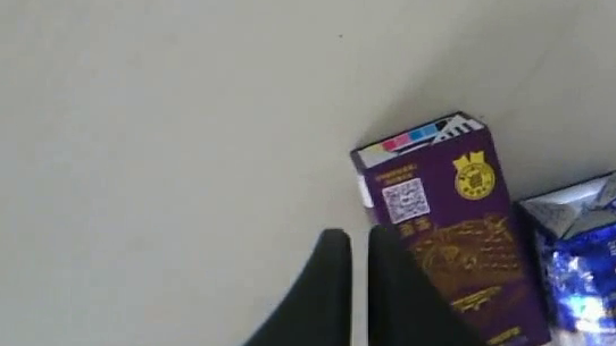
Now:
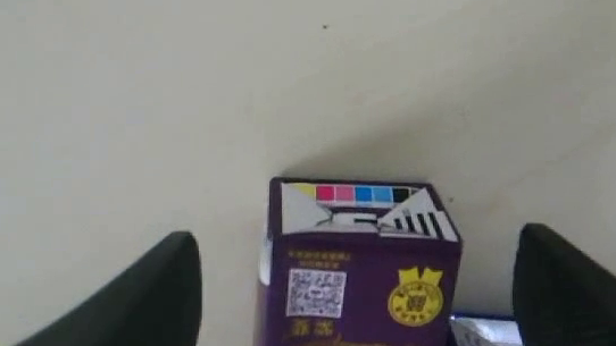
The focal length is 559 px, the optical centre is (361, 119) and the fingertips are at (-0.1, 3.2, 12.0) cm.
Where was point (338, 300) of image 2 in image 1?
[422, 199]
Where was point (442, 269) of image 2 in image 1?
[482, 149]
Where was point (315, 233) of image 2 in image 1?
[389, 160]
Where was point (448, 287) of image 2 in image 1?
[492, 161]
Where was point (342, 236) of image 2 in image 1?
[407, 155]
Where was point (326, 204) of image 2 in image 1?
[393, 150]
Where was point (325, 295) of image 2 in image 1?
[413, 199]
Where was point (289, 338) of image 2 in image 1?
[403, 240]
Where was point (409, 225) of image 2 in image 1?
[450, 135]
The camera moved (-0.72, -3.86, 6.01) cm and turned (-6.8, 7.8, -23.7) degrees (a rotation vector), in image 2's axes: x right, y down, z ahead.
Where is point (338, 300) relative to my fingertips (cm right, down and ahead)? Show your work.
In image 1: (422, 199)
Lens distortion: small
Corrected for the turn = (422, 199) rotated by (6.8, -7.8, 23.7) degrees = (324, 136)
Disparity in y = 136 − 300 = -164 px
Pixels from centre = 136 − 119 = 17 px
Depth = (focal length × move down − pixels from centre × move ahead) / disparity = (559 × (-3.86) − 17 × 6.01) / (-164) = (-2157.74 − 102.17) / (-164) = -2259.91 / (-164) = 13.8 cm
Right of the camera = (x − centre x) × depth / focal length = (338 − 361) × 13.8 / 559 = -0.6 cm
Down from the camera = (y − centre y) × depth / focal length = (300 − 119) × 13.8 / 559 = 4.5 cm
From the fingertips = (right, down, depth) − fingertips = (-0.6, 4.5, 13.8) − (-0.1, 3.2, 12.0) = (-0.5, 1.3, 1.8) cm
Between the fingers? no
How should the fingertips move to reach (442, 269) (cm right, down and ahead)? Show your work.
In image 1: (482, 149)
Lens distortion: small
Corrected for the turn = (482, 149) rotated by (6.8, -7.8, 23.7) degrees = (398, 114)
Disparity in y = 114 − 269 = -155 px
Pixels from centre = 114 − 119 = -5 px
Depth = (focal length × move down − pixels from centre × move ahead) / disparity = (559 × (-3.86) − (-5) × 6.01) / (-155) = (-2157.74 − (-30.05)) / (-155) = -2127.69 / (-155) = 13.7 cm
Right of the camera = (x − centre x) × depth / focal length = (442 − 361) × 13.7 / 559 = 2.0 cm
Down from the camera = (y − centre y) × depth / focal length = (269 − 119) × 13.7 / 559 = 3.7 cm
From the fingertips = (right, down, depth) − fingertips = (2.0, 3.7, 13.7) − (-0.1, 3.2, 12.0) = (2.1, 0.5, 1.7) cm
Between the fingers? maybe
